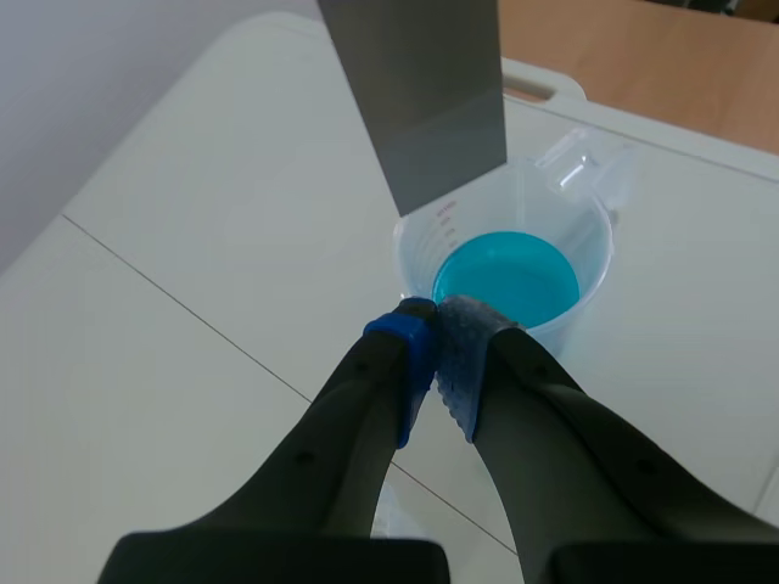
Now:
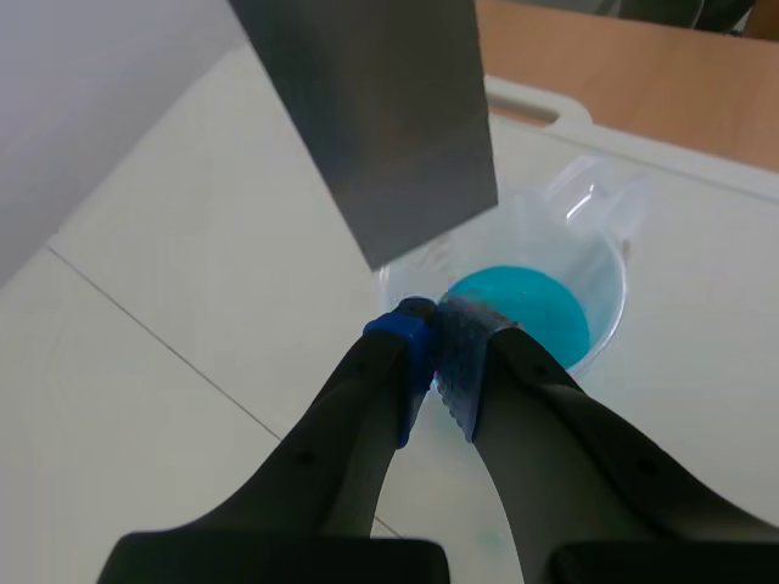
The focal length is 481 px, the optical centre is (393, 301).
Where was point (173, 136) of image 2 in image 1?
[182, 108]
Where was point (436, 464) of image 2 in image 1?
[439, 410]
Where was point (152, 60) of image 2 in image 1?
[156, 31]
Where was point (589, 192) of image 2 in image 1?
[582, 162]
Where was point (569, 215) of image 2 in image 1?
[562, 183]
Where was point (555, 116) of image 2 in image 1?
[551, 92]
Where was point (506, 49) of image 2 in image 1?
[504, 25]
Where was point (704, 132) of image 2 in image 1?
[694, 109]
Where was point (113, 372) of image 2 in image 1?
[134, 333]
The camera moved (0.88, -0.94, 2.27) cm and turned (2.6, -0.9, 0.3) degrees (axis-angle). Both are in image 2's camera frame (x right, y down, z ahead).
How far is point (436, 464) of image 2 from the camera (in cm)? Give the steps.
Match in image 1: (439, 410)
Lens distortion: small
With the camera's turn undone = (439, 410) rotated by (-2.6, 0.9, -0.3) degrees = (448, 433)
Shift in y = 433 - 464 = -31 px
Pixels from centre = 433 - 301 = 132 px
Depth = (focal length × move down - pixels from centre × move ahead) / shift = (481 × (-0.94) - 132 × 2.27) / (-31) = (-452.14 - 299.64) / (-31) = -751.78 / (-31) = 24.3 cm
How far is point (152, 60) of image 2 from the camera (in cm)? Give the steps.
Match in image 1: (156, 31)
Lens distortion: small
With the camera's turn undone = (156, 31) rotated by (-2.6, 0.9, -0.3) degrees = (169, 62)
Shift in x = 169 - 152 = 17 px
Pixels from centre = 169 - 393 = -224 px
Depth = (focal length × move right - pixels from centre × move ahead) / shift = (481 × 0.88 - (-224) × 2.27) / 17 = (423.28 - (-508.48)) / 17 = 931.76 / 17 = 54.8 cm
